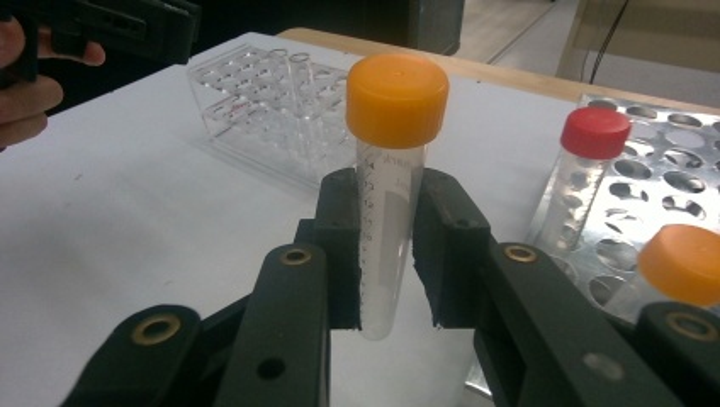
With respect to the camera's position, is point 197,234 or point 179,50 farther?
point 197,234

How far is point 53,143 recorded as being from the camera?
39.5 cm

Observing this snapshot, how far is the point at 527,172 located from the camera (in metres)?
0.322

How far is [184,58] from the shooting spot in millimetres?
178

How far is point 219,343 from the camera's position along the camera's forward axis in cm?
6.8

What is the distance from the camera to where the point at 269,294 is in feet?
0.202

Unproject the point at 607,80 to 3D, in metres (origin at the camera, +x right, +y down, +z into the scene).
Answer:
(1.254, -0.623, 1.856)

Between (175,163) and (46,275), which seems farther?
(175,163)

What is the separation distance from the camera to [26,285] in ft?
0.850

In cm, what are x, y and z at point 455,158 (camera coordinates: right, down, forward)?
(8.9, -4.1, 34.1)

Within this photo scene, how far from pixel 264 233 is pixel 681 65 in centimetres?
153.6

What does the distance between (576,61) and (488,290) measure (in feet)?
5.438

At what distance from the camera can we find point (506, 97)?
16.46 inches

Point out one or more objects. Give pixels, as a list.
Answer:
- orange-capped clear tube (389, 195)

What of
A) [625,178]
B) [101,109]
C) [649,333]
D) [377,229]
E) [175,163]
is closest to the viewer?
[649,333]

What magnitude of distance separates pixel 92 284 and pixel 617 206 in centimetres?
33.0

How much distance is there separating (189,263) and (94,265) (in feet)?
0.237

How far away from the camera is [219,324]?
0.068 metres
